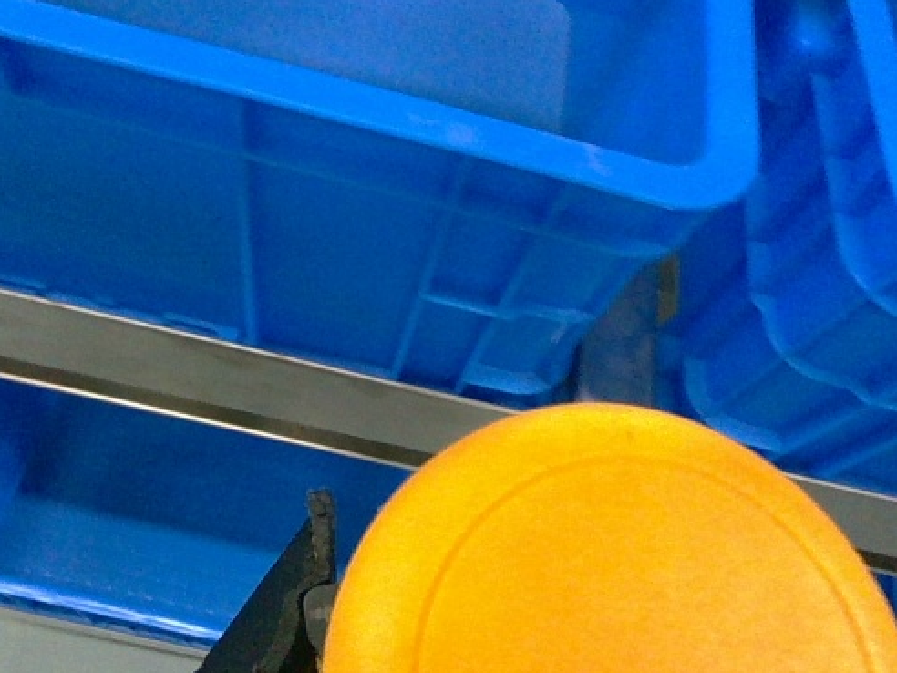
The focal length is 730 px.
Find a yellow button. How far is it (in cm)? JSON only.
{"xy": [617, 610], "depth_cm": 6.7}
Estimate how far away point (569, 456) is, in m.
0.071
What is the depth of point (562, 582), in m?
0.069
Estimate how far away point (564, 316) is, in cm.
25.6
